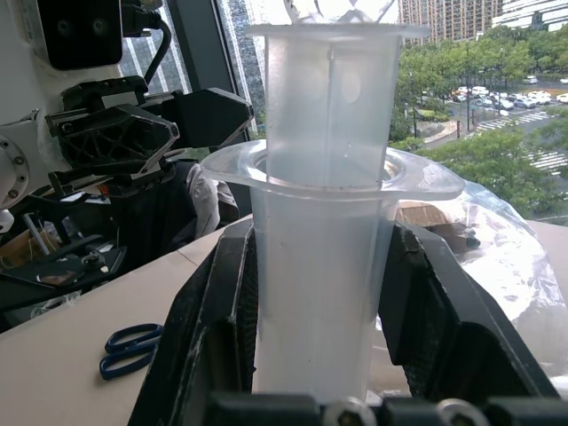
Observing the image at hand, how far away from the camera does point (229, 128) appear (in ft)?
0.589

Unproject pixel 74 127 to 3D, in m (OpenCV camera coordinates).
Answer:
(-0.092, -0.039, 0.157)

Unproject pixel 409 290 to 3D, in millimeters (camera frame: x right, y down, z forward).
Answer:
(26, 15, 69)

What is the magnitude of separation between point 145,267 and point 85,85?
488 mm

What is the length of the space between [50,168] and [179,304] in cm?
17.7

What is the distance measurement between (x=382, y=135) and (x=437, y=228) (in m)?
0.337

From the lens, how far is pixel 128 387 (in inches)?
13.98

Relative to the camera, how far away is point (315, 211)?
74 millimetres

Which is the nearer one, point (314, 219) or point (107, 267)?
point (314, 219)

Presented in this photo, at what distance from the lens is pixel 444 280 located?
0.064 metres

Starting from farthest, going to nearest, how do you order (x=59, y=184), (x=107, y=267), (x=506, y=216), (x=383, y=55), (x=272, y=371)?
(x=107, y=267)
(x=506, y=216)
(x=59, y=184)
(x=272, y=371)
(x=383, y=55)

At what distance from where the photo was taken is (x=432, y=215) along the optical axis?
38.3cm

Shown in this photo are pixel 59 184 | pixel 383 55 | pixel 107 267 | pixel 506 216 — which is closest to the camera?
pixel 383 55

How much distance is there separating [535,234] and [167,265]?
51.0 centimetres

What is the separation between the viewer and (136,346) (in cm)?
39.3

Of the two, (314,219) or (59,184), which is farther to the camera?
(59,184)

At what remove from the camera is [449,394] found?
0.062 metres

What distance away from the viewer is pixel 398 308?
0.241 feet

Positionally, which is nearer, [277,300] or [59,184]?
[277,300]

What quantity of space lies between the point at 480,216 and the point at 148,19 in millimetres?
346

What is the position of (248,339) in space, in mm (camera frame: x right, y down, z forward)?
(-6, 25, 70)

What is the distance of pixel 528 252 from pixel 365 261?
30.9 cm

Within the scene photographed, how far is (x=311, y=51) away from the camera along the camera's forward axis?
0.211 feet
